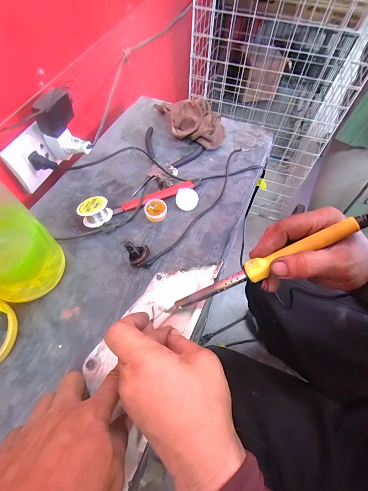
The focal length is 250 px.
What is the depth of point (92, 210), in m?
0.346
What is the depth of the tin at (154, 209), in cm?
37.4
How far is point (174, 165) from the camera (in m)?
0.414
